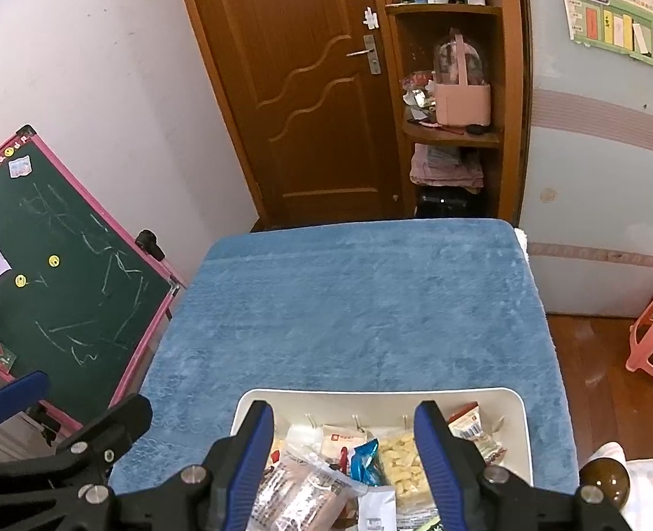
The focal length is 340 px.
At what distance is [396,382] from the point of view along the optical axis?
1.396ft

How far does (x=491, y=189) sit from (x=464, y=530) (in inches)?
45.93

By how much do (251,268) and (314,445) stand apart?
1.293 ft

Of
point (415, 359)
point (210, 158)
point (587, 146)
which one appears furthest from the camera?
point (210, 158)

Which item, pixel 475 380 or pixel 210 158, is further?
pixel 210 158

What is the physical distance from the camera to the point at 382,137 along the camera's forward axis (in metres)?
1.549

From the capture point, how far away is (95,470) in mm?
78

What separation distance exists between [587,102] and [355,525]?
3.494 ft

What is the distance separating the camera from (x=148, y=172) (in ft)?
3.835

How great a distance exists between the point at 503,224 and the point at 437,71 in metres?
0.626

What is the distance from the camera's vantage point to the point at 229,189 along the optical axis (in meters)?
1.708

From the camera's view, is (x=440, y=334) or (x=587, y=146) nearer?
(x=440, y=334)

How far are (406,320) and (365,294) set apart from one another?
0.292 feet

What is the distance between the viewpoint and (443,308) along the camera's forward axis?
50.2 centimetres

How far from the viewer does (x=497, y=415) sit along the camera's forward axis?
316 millimetres

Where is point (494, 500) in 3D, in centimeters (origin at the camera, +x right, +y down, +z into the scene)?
(4.2, 5.7, 6.2)

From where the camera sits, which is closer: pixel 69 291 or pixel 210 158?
pixel 69 291

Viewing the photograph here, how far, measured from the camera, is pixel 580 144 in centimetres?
73.4

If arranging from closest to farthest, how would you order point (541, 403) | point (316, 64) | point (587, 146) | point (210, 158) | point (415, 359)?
1. point (541, 403)
2. point (415, 359)
3. point (587, 146)
4. point (316, 64)
5. point (210, 158)

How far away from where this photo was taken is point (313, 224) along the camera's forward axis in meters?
1.979

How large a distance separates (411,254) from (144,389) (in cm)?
53.5

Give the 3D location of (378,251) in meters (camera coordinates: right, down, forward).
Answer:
(0.097, -0.027, 0.634)

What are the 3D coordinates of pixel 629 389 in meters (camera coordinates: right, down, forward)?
(1.141, 0.410, 0.838)
